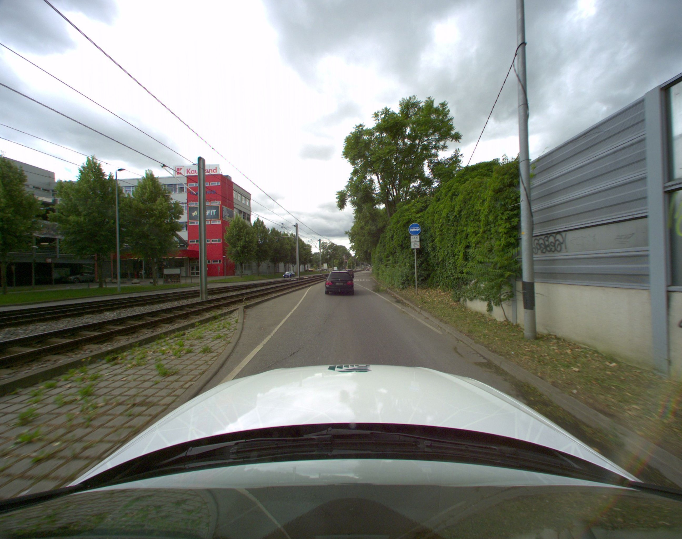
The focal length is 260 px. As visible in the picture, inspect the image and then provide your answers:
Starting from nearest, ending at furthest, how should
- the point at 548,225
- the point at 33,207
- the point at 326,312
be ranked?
the point at 548,225 → the point at 326,312 → the point at 33,207

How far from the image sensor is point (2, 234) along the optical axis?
59.1ft

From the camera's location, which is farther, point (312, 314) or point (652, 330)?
point (312, 314)

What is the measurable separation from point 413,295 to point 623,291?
8.80m

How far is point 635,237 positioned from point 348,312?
7197 mm

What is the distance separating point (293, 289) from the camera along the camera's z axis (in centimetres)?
1751

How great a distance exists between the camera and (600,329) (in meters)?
3.96

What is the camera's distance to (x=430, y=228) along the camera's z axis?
11.1 meters

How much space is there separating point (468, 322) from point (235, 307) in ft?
25.1

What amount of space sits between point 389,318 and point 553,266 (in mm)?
4255

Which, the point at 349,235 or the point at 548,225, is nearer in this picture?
the point at 548,225

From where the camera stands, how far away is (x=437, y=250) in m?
11.9

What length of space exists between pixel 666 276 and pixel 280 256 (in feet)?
225

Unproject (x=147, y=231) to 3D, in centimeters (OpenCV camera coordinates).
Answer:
(-2125, -381, 2735)

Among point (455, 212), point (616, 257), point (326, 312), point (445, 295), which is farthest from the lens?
point (445, 295)

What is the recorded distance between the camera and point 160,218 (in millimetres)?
28181

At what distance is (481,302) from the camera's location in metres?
7.61

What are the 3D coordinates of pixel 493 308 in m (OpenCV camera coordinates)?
(3.99, 1.07, 6.89)

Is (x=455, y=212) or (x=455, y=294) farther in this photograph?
(x=455, y=294)

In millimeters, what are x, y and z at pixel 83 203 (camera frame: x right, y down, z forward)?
(-24652, -6019, 23951)

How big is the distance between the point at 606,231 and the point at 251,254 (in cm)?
5088

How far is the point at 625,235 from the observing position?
11.9 feet

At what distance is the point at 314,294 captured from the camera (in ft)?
51.0
